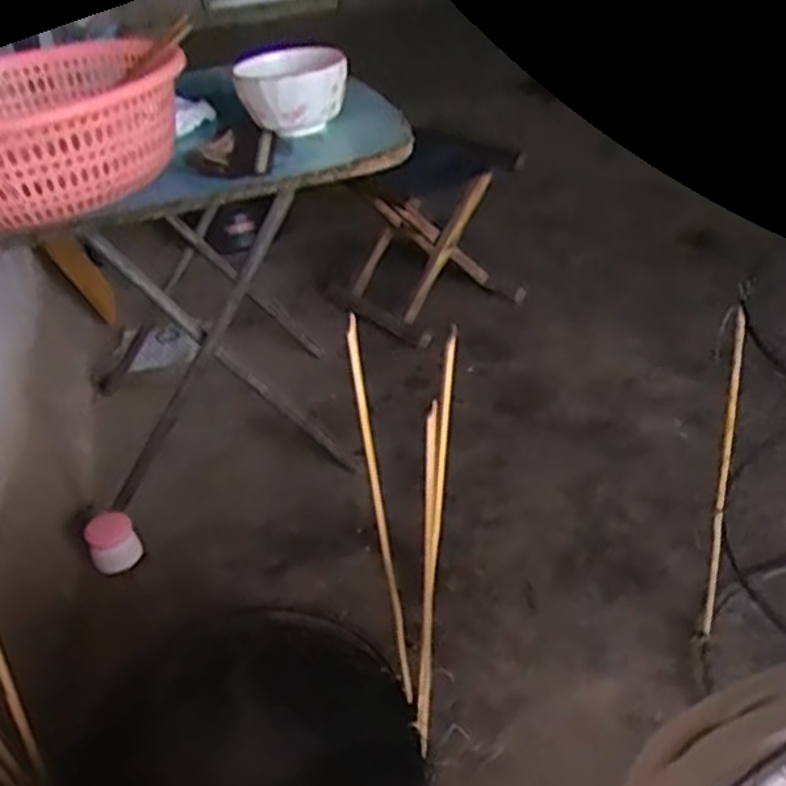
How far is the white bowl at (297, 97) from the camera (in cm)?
100.3
